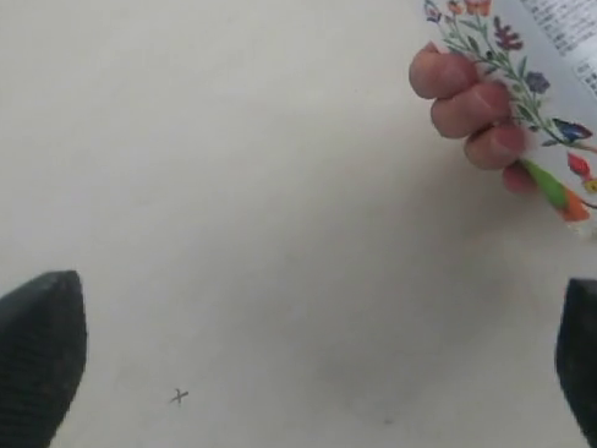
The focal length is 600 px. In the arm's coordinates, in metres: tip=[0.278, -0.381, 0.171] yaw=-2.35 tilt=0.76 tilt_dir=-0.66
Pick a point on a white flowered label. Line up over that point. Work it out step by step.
White flowered label: at (582, 52)
Going straight down, the gripper lands at: (371, 375)
Gap right in the picture ≈ 0.077 m
Gap up in the picture ≈ 0.090 m
Picture right, in the arm's axes = (cos(yaw), sin(yaw)) = (cos(-2.35), sin(-2.35)) = (-0.703, -0.711)
Picture up, in the arm's axes = (-sin(yaw), cos(yaw)) = (0.711, -0.703)
Move = gap right × picture right + gap up × picture up = 0.077 × (-0.703, -0.711) + 0.090 × (0.711, -0.703) = (0.010, -0.118) m
Target = tip + move = (0.278, -0.381) + (0.010, -0.118) = (0.288, -0.499) m
Length of the move = √(0.010² + (-0.118)²) = 0.118 m
Already lined up (within 0.02 m)? 0.118 ≥ 0.02, so no
